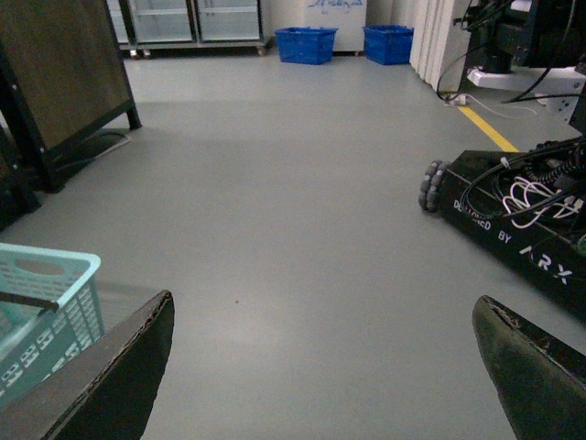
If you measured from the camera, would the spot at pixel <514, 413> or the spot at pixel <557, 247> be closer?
the spot at pixel <514, 413>
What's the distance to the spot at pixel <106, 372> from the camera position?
~69 mm
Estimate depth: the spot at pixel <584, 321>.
~716 mm
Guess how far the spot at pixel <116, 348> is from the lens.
~74 mm
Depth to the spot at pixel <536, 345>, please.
~77 mm
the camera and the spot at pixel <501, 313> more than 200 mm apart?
no
